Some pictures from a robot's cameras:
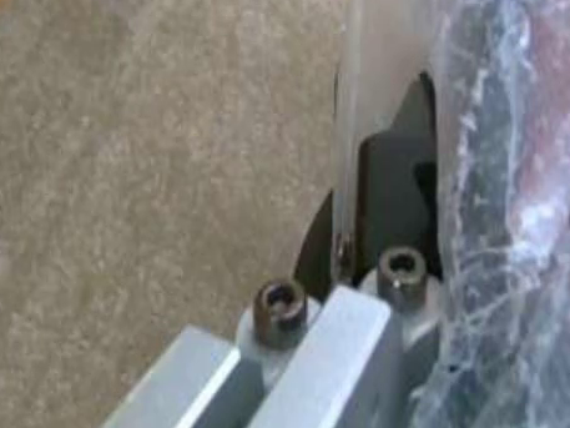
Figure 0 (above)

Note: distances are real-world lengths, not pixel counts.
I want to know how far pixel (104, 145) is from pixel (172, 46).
82mm
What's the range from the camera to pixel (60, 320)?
424mm
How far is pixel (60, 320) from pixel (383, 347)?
375mm
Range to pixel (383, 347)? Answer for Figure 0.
83mm
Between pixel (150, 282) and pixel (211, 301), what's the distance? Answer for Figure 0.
41mm
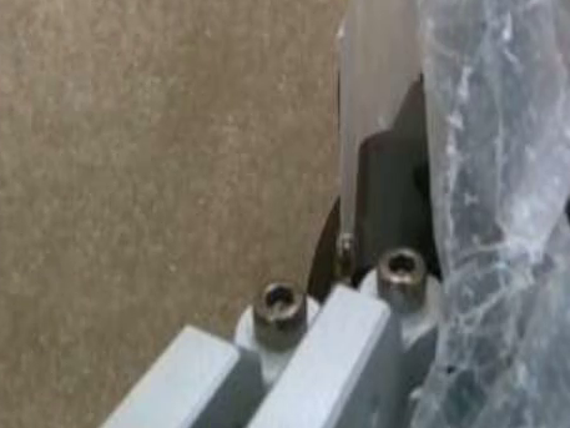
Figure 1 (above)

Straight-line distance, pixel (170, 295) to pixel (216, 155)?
76mm
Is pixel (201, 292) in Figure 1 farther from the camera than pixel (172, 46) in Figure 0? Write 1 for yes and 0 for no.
0
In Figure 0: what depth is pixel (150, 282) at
433mm
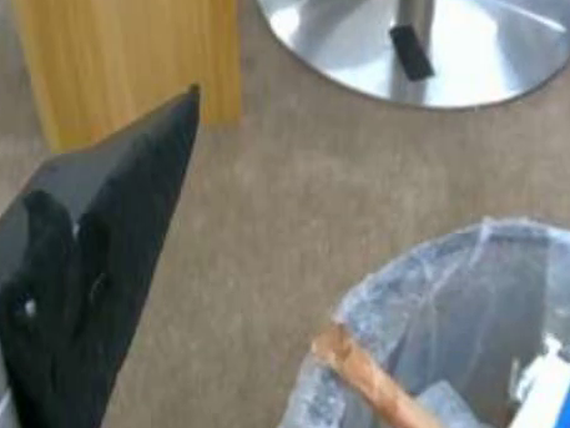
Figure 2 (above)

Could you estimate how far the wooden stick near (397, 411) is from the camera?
289mm
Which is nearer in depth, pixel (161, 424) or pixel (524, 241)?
pixel (524, 241)
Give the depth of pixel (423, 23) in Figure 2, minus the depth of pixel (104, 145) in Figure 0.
429mm
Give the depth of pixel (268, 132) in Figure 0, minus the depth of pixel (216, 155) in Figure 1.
64mm
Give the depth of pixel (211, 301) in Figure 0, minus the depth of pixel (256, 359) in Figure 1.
339mm
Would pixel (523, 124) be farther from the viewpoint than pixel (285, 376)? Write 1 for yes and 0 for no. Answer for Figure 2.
1
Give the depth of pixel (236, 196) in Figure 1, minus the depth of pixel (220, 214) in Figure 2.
-329mm
